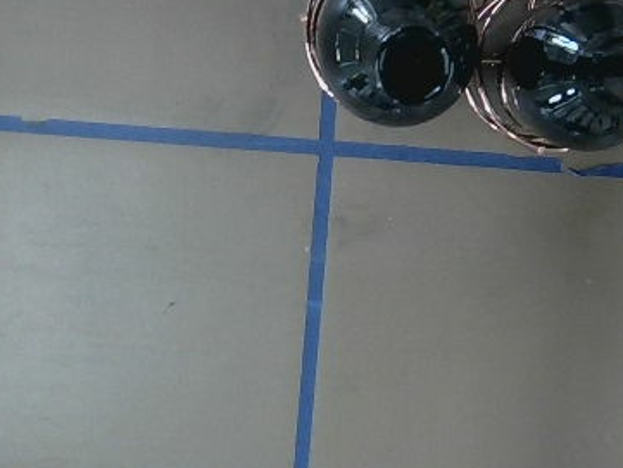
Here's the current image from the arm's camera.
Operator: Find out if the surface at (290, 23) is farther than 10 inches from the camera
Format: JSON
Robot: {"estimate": true}
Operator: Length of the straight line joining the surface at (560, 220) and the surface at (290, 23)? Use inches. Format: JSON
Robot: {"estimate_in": 8.4}
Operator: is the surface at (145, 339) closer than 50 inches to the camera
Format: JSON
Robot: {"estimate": true}
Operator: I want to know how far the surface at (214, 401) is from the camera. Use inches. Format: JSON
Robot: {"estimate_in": 21.6}
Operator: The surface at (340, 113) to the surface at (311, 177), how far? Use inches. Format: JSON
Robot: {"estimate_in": 1.8}
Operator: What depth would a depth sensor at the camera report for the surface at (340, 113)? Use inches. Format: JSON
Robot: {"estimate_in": 20.0}
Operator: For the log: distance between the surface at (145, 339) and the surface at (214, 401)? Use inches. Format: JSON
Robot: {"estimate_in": 2.4}
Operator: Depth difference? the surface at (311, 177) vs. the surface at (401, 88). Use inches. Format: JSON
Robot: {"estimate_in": 10.1}
